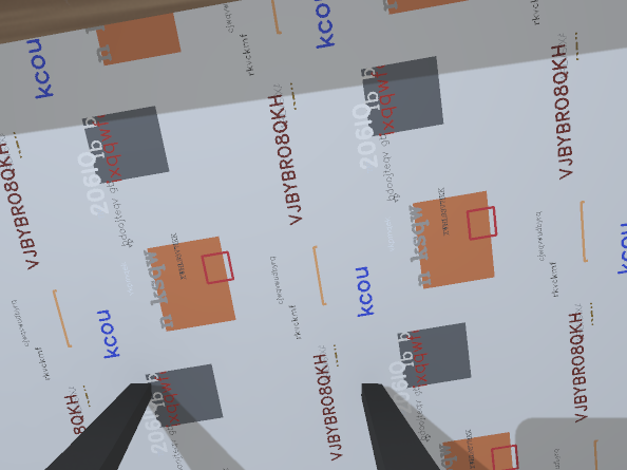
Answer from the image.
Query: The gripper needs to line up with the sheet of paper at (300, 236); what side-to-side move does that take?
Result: right by 1.1cm
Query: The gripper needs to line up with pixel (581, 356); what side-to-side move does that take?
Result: right by 8.5cm
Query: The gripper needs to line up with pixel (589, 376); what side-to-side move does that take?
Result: right by 8.7cm
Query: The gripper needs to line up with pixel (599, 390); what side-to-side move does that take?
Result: right by 9.0cm
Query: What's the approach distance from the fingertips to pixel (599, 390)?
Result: roughly 0.5cm
